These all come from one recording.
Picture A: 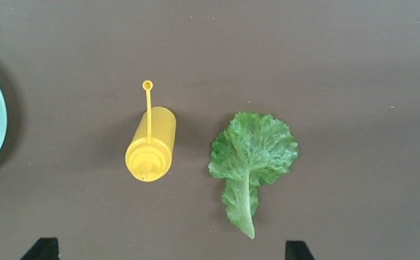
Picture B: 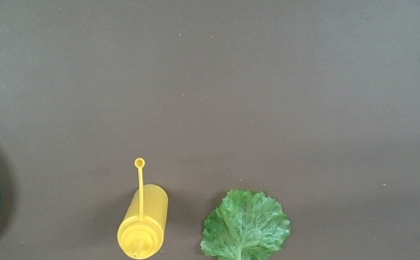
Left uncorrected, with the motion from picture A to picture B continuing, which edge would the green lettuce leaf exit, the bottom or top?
Bottom.
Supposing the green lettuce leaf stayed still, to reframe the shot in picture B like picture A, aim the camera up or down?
Down.
